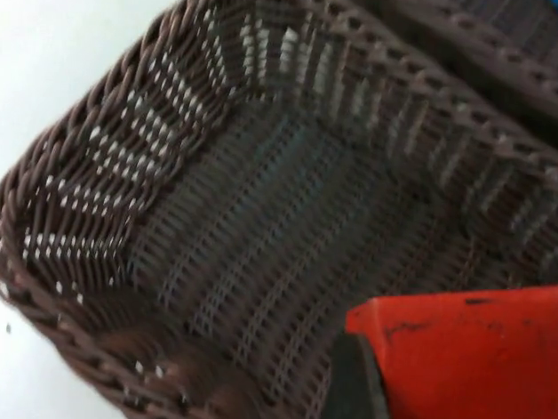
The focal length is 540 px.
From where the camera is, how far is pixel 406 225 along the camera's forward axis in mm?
273

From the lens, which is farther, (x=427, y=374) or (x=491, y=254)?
(x=491, y=254)

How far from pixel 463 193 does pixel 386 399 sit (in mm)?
185

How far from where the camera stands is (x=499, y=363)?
0.10m

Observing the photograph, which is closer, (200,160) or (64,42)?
(200,160)

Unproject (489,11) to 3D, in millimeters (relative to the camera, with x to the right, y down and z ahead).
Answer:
(114, -108, 301)

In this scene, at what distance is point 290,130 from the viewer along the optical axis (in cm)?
28.8

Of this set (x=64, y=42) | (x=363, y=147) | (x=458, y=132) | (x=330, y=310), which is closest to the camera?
(x=458, y=132)

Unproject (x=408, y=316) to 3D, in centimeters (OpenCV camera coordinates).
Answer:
(2.4, 2.0, 10.0)

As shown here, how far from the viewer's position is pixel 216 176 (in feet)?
0.92

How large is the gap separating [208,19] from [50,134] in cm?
8.9

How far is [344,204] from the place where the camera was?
0.908ft

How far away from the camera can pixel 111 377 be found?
0.677ft

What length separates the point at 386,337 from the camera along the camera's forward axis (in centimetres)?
9.9

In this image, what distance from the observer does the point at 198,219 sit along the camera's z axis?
27.5cm

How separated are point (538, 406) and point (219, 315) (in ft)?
0.60

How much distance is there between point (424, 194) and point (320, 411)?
118mm

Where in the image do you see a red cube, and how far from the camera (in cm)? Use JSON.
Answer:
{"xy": [477, 362], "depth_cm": 9.7}
